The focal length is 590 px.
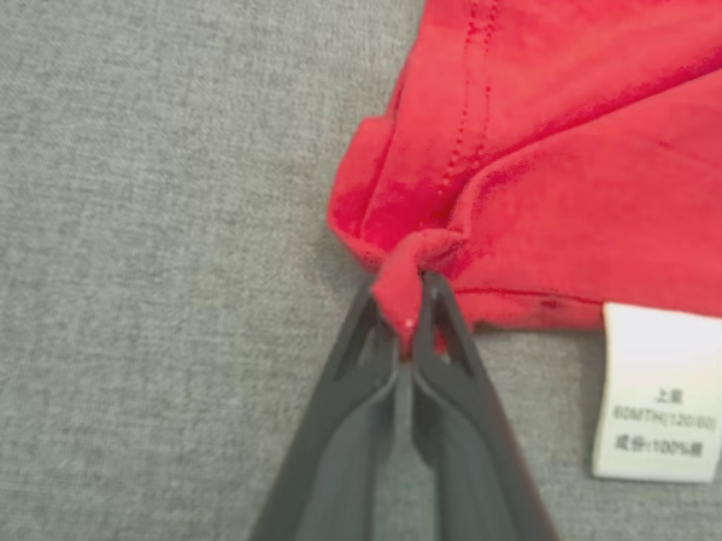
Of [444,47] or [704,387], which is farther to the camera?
[444,47]

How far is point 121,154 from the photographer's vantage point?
4.55 inches

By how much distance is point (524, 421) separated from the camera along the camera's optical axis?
10.7cm

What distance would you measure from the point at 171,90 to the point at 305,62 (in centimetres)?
3.1

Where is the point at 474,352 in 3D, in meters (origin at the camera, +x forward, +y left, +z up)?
(0.084, -0.016, -0.012)

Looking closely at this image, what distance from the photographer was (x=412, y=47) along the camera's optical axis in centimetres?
14.1

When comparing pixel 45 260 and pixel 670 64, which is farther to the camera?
pixel 670 64

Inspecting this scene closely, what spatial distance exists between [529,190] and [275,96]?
5.9 centimetres

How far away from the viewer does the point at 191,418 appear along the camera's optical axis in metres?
0.097

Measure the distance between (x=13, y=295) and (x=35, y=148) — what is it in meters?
0.030

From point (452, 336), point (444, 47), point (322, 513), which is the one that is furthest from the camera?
point (444, 47)

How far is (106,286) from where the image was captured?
0.341ft

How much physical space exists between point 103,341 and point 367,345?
1.79 inches

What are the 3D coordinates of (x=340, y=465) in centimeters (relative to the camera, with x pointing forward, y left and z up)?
(6.8, 0.2, -2.2)

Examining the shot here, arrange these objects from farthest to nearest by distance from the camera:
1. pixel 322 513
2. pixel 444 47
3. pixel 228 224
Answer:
1. pixel 444 47
2. pixel 228 224
3. pixel 322 513

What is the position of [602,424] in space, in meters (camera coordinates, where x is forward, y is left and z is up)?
(0.104, -0.044, -0.028)

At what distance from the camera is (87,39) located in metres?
0.128

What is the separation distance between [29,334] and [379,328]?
58 millimetres

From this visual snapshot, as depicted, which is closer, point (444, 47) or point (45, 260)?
point (45, 260)

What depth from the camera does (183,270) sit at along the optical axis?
0.108 metres

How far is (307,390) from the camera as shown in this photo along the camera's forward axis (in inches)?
4.03

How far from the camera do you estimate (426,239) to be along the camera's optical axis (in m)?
0.100

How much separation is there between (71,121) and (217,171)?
0.030 m
